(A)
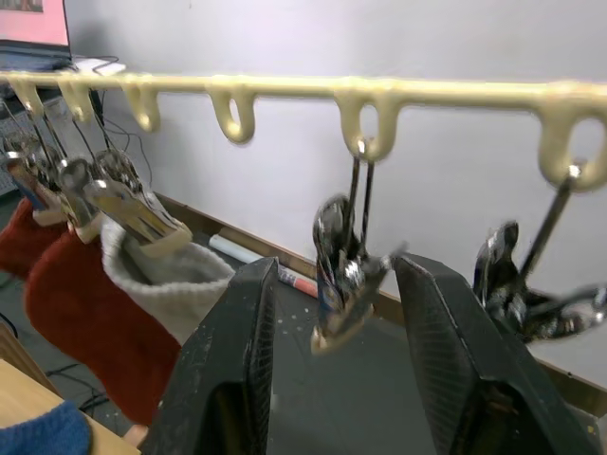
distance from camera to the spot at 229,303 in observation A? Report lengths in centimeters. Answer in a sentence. The distance from the camera to the spot at 229,303 in observation A is 7.5 cm.
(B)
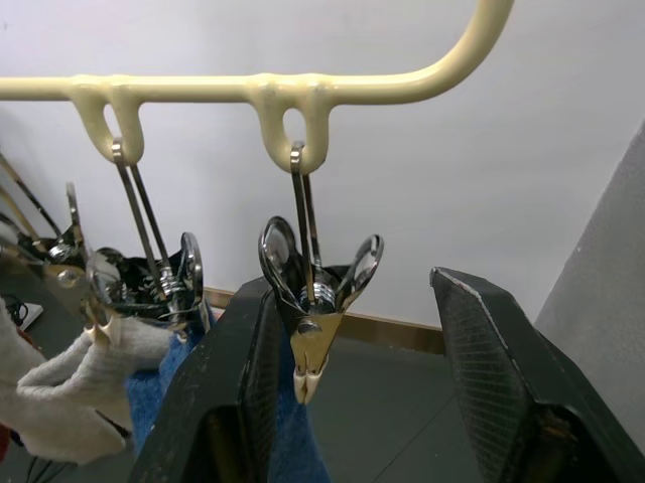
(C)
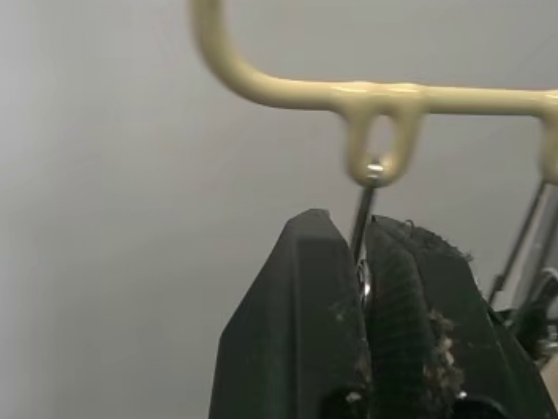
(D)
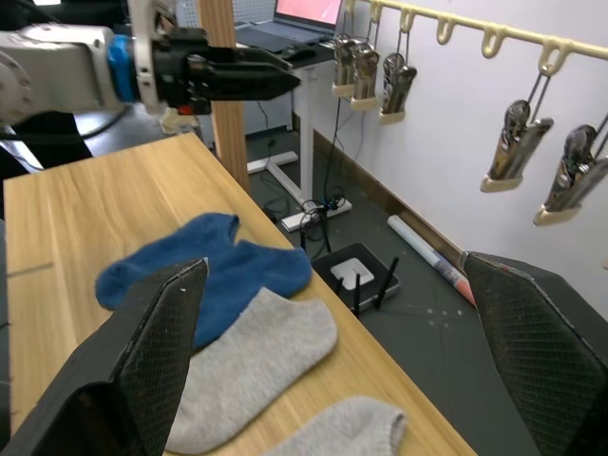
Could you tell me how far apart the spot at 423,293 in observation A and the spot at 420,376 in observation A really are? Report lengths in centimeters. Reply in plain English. Straight-line distance, the spot at 423,293 in observation A to the spot at 420,376 in observation A: 1.9 cm.
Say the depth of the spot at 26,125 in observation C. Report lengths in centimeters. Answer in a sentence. The camera depth at the spot at 26,125 in observation C is 57.1 cm.
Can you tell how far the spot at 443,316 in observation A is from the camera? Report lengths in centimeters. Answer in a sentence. The spot at 443,316 in observation A sits 7.0 cm from the camera.
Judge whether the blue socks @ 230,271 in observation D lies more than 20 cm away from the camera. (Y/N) Y.
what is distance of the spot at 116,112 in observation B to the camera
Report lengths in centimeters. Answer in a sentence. From where the picture was taken, the spot at 116,112 in observation B is about 12.9 cm away.
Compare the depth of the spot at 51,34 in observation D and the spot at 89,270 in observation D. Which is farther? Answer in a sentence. Of the spot at 51,34 in observation D and the spot at 89,270 in observation D, the camera is farther from the spot at 89,270 in observation D.
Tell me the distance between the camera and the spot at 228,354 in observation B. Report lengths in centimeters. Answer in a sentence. From the lens, the spot at 228,354 in observation B is about 6.9 cm away.
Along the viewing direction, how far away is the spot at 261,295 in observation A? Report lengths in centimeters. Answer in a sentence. The spot at 261,295 in observation A sits 7.7 cm from the camera.
